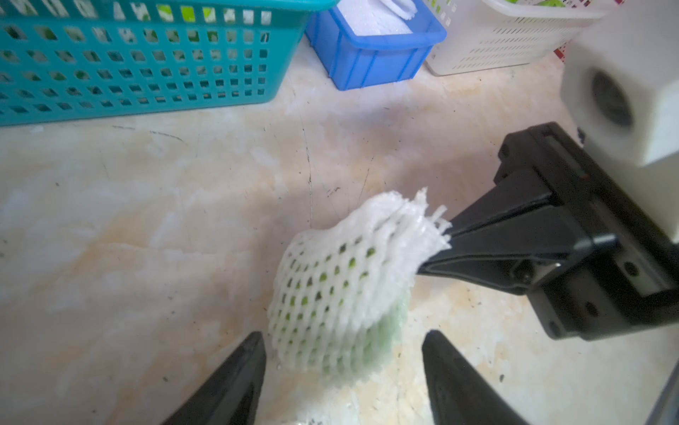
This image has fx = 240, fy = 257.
Relative to the claw's center line in the wrist camera, how far up or down is the teal basket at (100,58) in millimeters? 99 up
Which direction and how far sideways to align the fingertips with the teal basket in millimeters? 136 left
Along the gripper's pointing direction, would the teal basket lie beyond a 50 millimeters advance? yes
